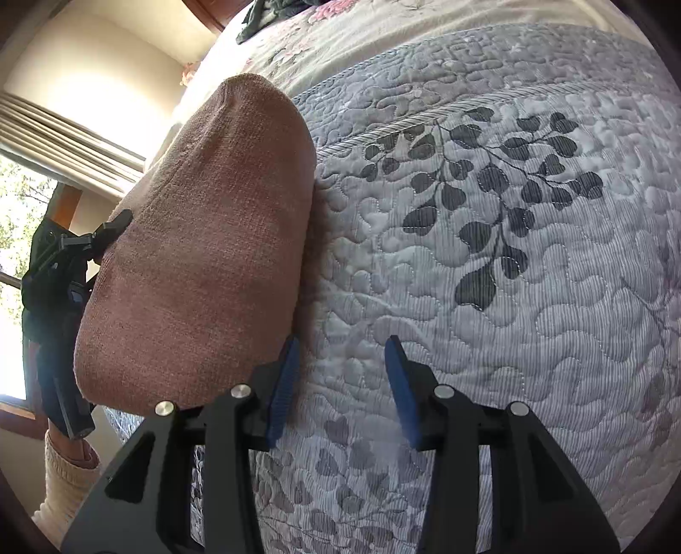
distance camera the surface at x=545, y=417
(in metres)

0.086 metres

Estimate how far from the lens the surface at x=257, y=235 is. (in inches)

6.4 inches

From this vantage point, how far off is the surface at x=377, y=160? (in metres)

0.215 metres

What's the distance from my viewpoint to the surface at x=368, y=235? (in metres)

0.194 metres

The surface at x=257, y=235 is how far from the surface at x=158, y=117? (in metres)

1.941 metres

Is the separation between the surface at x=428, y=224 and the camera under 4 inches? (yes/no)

no

